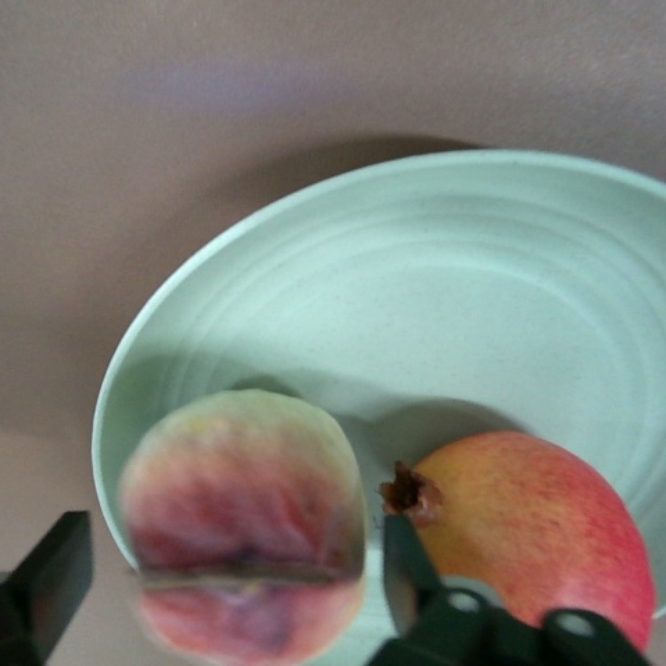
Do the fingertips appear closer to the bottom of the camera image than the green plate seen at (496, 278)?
yes
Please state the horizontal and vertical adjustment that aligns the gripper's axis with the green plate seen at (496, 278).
right: 80 mm, up: 77 mm
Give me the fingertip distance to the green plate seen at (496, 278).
roughly 111 mm
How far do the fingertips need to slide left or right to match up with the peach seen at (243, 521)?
right: 2 mm
